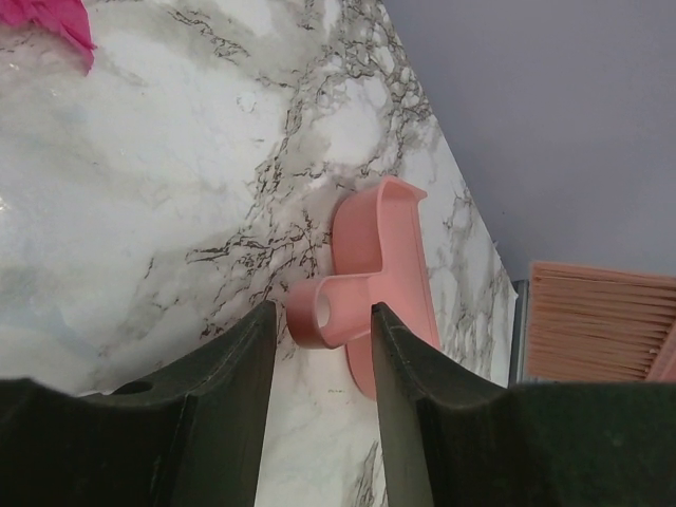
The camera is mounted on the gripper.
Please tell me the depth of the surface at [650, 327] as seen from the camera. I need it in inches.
About 7.5 in.
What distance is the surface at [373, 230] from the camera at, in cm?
Roughly 20.6 cm from the viewpoint.
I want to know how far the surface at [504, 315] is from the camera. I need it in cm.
47.7 cm, roughly.
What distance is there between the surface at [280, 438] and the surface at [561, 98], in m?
~0.402 m
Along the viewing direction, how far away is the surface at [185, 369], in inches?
3.4 in, roughly.
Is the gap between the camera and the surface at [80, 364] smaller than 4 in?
no
